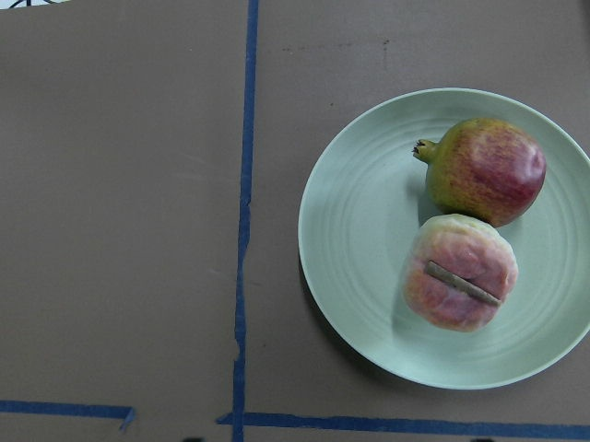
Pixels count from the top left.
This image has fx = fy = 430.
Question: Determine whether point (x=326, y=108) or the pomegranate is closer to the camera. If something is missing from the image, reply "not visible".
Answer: pomegranate

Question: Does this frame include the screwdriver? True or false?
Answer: false

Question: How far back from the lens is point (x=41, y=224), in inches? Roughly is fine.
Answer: 16

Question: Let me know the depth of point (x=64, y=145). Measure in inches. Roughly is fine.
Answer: 17

